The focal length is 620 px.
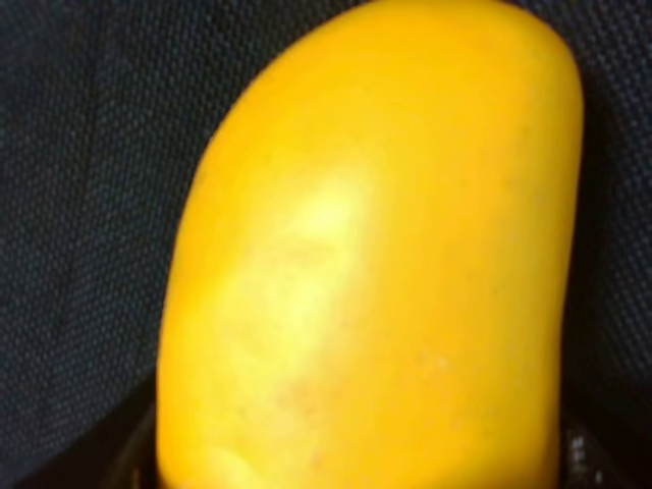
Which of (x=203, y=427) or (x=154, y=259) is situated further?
(x=154, y=259)

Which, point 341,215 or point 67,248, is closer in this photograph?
point 341,215

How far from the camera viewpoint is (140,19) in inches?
4.73

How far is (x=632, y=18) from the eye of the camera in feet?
0.36

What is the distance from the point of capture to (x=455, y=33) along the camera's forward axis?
0.08 m

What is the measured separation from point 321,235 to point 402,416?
2.3 centimetres

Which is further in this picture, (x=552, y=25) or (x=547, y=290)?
(x=552, y=25)

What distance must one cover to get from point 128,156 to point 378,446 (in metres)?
0.08

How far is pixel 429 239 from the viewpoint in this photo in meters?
0.07

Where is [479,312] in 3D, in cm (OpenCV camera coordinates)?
(1.8, 0.8, 7.3)

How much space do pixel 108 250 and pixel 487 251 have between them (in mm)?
87

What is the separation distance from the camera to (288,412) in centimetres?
7.0

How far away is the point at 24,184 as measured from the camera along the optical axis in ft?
0.43

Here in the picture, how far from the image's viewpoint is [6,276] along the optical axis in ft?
0.45

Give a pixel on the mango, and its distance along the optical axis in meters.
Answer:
(368, 265), 0.072 meters

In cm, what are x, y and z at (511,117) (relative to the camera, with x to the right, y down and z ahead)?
(2.2, -1.6, 7.6)

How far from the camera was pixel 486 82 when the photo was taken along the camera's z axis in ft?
0.25
